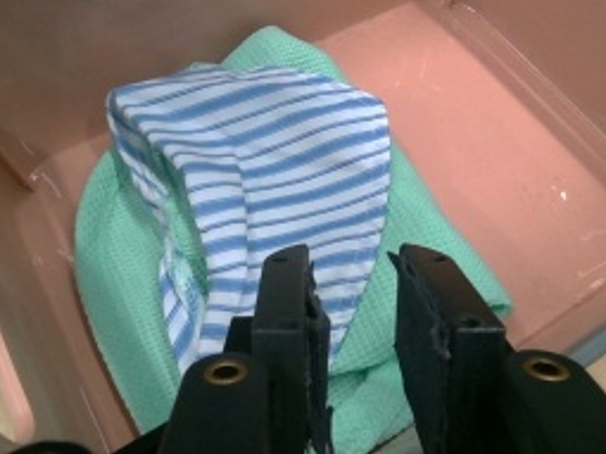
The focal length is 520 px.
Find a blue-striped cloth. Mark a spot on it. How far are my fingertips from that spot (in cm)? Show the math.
Where the fingertips would meet: pixel (351, 281), depth: about 11.2 cm
Blue-striped cloth: pixel (253, 148), depth: about 20.6 cm
Forward = object depth - fingertip depth = 20.6 - 11.2 = 9.4 cm
Right of the fingertips: about -3.2 cm
Down from the fingertips: about -4.7 cm
Total distance = sqrt(forward^2 + right^2 + down^2) = sqrt(9.4^2 + (-3.2)^2 + (-4.7)^2) = 11.0 cm
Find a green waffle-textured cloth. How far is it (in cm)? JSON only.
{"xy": [117, 241], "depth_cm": 20.9}
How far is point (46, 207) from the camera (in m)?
0.22
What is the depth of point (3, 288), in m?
0.17
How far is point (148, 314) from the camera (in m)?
0.20
